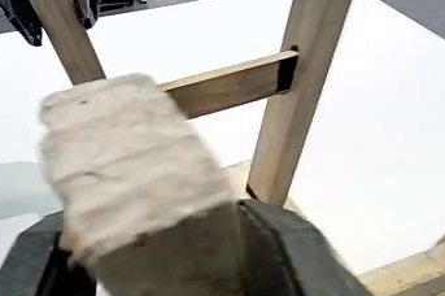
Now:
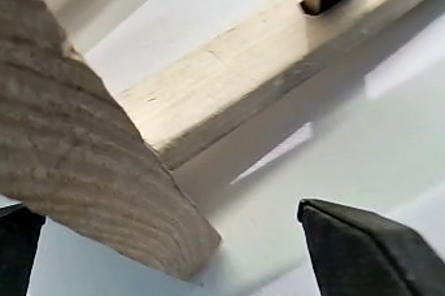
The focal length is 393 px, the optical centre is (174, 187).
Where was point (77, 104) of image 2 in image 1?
moved
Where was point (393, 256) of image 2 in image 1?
on the gripper
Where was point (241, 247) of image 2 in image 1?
out of view
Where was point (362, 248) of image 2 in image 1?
on the gripper
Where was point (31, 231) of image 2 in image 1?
on the gripper
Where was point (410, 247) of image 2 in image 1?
on the gripper
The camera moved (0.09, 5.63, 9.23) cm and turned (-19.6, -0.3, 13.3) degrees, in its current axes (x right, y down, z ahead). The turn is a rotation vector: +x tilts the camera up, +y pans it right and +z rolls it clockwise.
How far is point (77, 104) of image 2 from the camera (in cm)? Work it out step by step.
In image 1: it moved, so can't triangulate
Estimated depth: about 6.3 cm
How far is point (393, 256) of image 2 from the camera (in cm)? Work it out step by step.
In image 1: it moves with the camera, so can't triangulate
Estimated depth: about 6.3 cm
